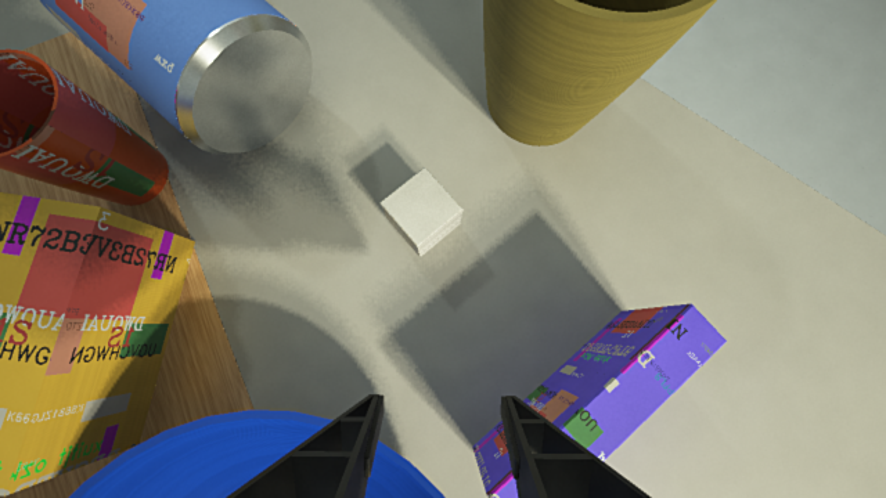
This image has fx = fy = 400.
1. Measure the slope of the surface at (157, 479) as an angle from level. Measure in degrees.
58 degrees.
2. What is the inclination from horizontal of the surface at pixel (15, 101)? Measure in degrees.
87 degrees.
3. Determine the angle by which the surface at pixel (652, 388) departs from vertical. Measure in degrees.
90 degrees.
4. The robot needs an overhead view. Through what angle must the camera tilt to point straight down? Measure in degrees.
12 degrees.
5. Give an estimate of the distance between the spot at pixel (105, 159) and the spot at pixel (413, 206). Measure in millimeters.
139 millimeters.
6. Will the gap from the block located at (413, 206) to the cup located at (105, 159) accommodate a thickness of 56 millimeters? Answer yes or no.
Yes.
